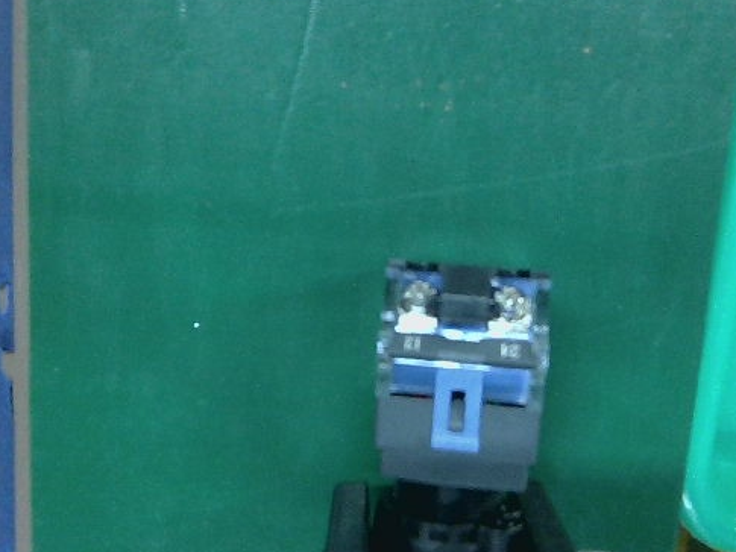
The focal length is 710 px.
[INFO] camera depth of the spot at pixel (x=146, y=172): 15 cm
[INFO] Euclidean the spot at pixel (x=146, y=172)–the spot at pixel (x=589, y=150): 9 cm
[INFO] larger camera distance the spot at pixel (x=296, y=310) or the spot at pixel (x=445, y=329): the spot at pixel (x=296, y=310)
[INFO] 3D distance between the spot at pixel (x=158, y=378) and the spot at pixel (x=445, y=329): 7 cm
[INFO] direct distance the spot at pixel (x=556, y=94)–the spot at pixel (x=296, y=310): 7 cm
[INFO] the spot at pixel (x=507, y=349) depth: 13 cm
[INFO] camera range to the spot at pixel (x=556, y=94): 15 cm
